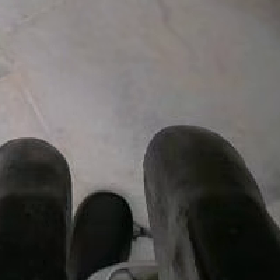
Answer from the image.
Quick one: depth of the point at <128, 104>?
approx. 67.4 cm

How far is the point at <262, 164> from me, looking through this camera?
approx. 69.3 cm

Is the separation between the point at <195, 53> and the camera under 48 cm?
no

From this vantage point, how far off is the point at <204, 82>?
approx. 68.7 cm

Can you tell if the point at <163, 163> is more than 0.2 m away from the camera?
no

